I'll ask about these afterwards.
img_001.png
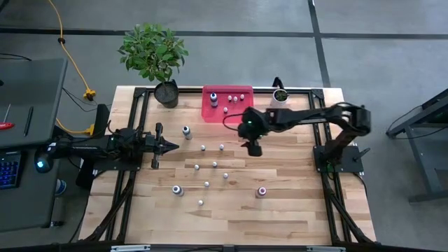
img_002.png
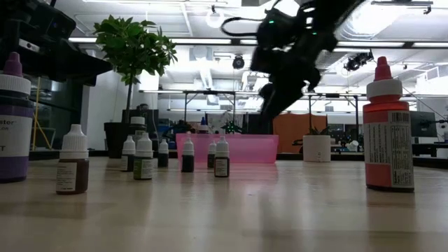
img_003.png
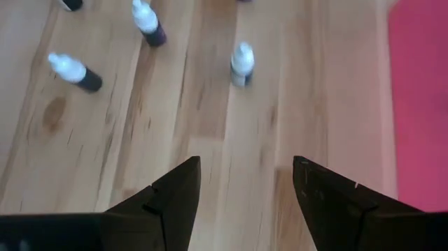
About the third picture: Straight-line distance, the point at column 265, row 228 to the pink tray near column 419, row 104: 172 mm.
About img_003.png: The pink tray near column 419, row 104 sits 197 mm from the camera.
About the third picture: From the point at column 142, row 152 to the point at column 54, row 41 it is 143 mm.
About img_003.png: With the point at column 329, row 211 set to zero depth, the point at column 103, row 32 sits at 143 mm.
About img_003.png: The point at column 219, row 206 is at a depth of 182 mm.
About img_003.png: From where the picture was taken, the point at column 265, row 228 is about 177 mm away.
